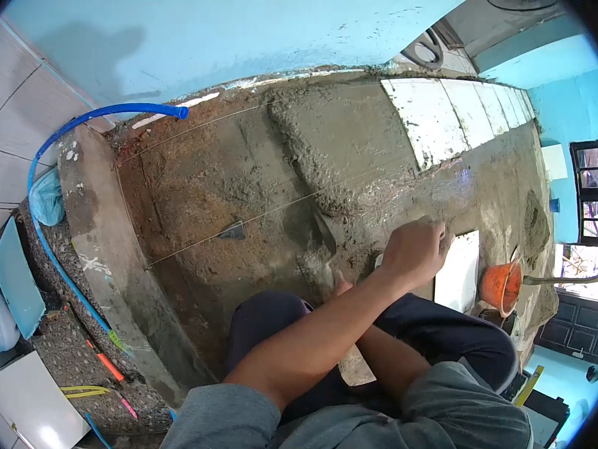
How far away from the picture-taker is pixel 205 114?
55.6 cm

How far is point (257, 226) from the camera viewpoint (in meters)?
0.60

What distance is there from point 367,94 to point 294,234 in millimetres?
502

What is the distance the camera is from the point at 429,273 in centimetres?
28.1

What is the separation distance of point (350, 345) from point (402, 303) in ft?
1.27

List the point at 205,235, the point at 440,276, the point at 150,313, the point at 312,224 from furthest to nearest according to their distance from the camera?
the point at 440,276 → the point at 312,224 → the point at 205,235 → the point at 150,313

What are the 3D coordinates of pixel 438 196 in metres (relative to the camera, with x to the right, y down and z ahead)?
(0.542, -0.108, 0.771)

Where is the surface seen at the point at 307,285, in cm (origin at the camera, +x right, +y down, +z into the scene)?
(2.6, 17.5, 64.6)

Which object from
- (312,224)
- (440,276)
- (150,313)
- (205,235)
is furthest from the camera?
(440,276)

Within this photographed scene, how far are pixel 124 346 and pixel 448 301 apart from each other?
3.530 ft

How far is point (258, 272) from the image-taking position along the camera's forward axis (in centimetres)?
59.9

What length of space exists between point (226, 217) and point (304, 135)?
11.70 inches

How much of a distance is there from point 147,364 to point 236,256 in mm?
358

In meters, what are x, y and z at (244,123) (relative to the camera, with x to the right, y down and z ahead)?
(-0.148, -0.284, 0.590)

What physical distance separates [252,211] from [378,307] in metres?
0.42

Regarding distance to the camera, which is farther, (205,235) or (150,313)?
(205,235)

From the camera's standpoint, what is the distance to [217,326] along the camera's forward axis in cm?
56.6

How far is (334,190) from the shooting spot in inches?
24.06

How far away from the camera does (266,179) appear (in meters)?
0.61

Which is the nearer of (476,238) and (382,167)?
(382,167)

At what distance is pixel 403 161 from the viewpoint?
67.2cm

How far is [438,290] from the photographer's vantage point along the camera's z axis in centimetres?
76.9
